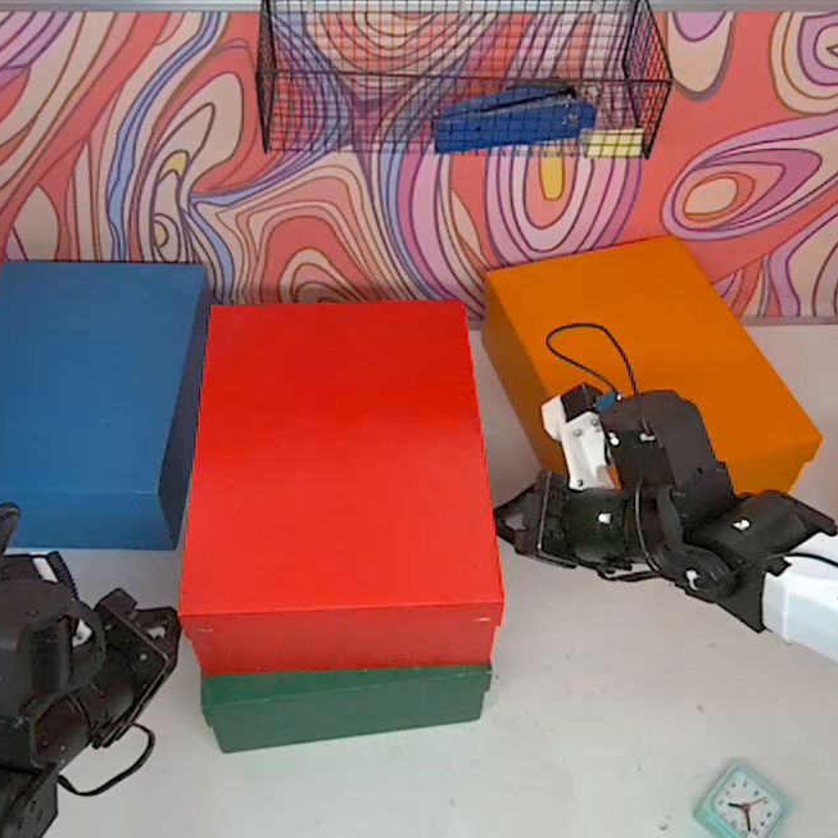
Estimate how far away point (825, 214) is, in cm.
115.0
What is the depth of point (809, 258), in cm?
120.2
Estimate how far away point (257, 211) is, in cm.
114.1
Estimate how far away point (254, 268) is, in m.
1.203
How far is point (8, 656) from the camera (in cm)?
52.5
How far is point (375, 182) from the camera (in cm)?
111.2
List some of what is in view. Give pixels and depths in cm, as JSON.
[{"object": "small teal alarm clock", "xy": [737, 809], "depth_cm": 82.4}, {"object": "yellow item in back basket", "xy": [602, 143], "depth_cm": 85.7}]
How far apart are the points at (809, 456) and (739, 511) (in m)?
0.426
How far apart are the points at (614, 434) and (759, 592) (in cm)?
13.8
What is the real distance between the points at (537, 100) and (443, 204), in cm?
25.6
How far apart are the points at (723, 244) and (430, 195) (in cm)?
37.3
